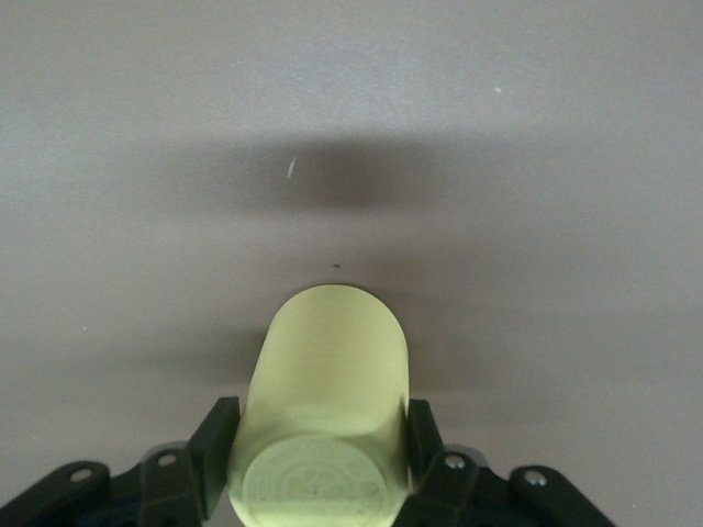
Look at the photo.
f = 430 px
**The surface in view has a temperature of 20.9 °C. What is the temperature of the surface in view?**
The surface is at 20.9 °C.

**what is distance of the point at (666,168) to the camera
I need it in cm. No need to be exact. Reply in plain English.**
Depth: 18 cm.

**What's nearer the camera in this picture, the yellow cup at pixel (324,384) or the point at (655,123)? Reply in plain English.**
Pretty sure it's the yellow cup at pixel (324,384).

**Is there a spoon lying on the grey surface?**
No, there is no spoon on the surface.

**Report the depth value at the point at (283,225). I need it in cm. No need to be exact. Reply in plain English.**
Estimated at 19 cm.

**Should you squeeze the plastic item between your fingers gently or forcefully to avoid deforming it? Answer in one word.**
Gently

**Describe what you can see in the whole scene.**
Two black gripper fingers reach in from the bottom of the view, with a pale yellow-green cup-like object between them. Behind it is a plain grey surface with soft shadows and a few tiny specks.

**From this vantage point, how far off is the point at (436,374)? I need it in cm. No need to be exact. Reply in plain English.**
The point at (436,374) sits about 21 cm away.

